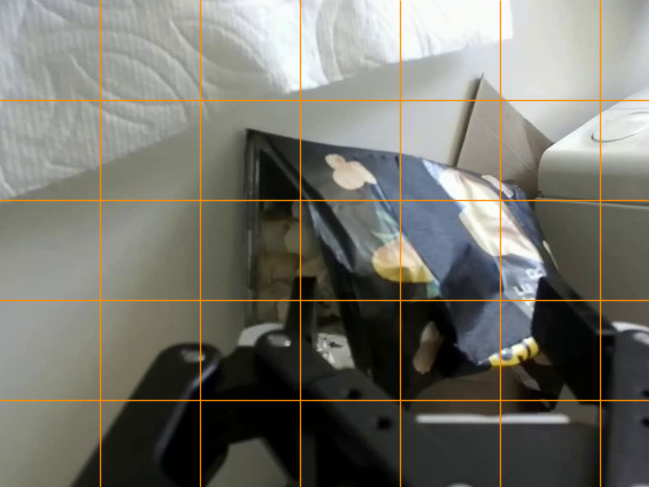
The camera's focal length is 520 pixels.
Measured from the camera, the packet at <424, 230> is 17.3 centimetres away.
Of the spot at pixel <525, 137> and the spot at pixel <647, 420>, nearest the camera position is the spot at pixel <647, 420>.
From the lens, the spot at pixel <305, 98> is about 19.7 centimetres away.
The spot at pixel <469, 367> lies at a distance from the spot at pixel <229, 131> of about 11.0 centimetres.
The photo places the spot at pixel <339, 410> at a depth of 8.9 centimetres.
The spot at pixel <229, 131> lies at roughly 17.6 centimetres from the camera.
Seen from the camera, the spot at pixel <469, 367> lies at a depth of 16.0 centimetres.
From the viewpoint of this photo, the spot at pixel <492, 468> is 8.3 centimetres away.
